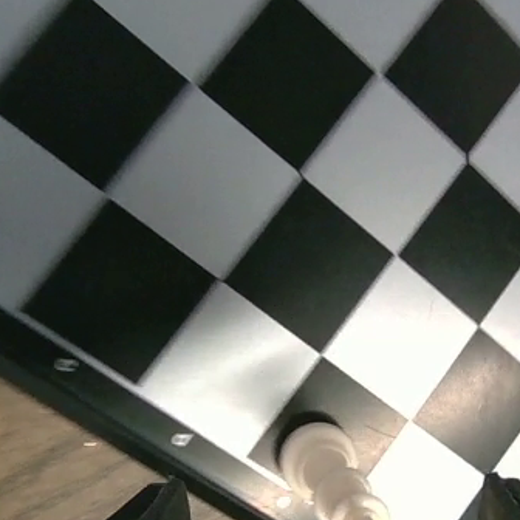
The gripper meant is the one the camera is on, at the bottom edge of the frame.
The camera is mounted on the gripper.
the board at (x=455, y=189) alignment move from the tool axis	right by 31 millimeters and up by 30 millimeters
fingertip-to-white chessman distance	48 millimeters
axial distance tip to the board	83 millimeters
